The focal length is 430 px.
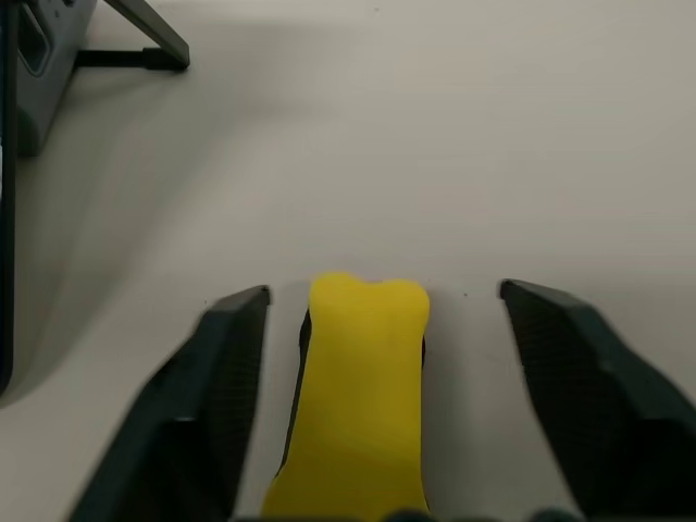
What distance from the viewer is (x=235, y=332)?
77mm

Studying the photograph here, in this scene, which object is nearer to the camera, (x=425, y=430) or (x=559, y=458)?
(x=559, y=458)

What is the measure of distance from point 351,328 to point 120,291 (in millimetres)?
77

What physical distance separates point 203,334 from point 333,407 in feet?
0.14

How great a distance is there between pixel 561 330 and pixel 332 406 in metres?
0.06

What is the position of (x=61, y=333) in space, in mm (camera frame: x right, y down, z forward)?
(-84, 22, 128)

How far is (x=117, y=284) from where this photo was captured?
0.453 ft

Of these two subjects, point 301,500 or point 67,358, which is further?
point 67,358

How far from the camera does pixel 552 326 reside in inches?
3.18

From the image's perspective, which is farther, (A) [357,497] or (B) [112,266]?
(B) [112,266]

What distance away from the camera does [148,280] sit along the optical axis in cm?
13.9

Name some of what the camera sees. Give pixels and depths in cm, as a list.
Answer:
- eraser (357, 396): 10.5 cm

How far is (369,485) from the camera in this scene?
9.3cm

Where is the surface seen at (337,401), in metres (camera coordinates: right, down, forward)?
(-0.001, 0.034, 0.104)

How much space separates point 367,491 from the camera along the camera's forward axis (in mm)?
92

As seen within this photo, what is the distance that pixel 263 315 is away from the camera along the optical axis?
0.10m

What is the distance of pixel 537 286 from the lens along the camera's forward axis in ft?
0.31
